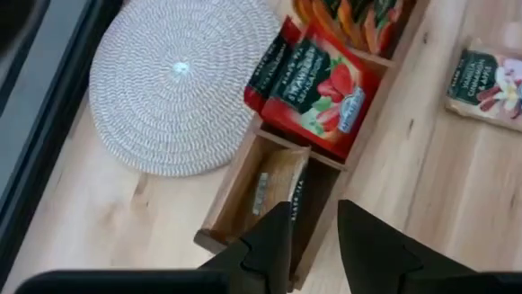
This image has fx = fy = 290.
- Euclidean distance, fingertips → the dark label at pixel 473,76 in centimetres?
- 19.5 cm
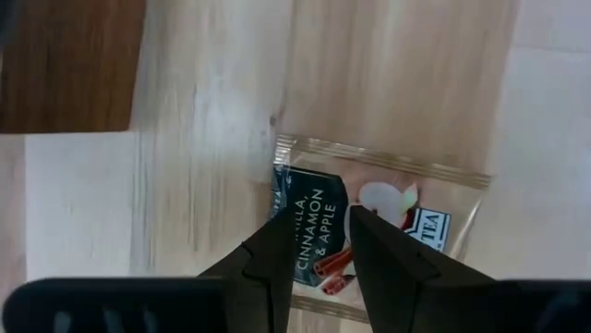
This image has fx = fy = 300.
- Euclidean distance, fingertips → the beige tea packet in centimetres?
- 1.7 cm
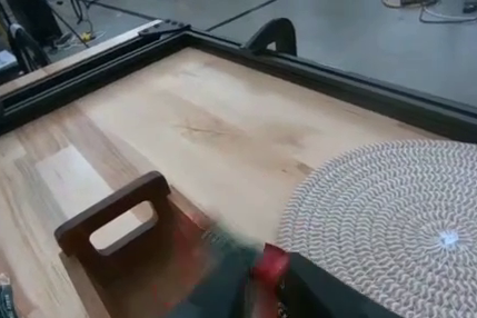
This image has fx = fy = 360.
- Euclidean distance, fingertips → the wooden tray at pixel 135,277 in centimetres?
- 14.4 cm
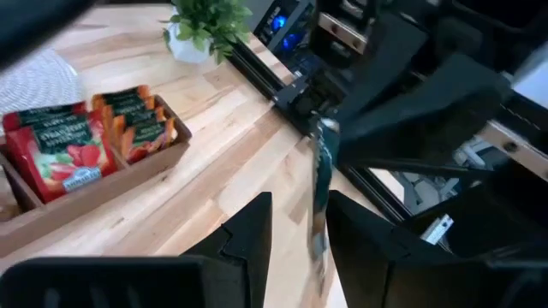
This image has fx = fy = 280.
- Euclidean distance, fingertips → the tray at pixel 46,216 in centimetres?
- 22.7 cm
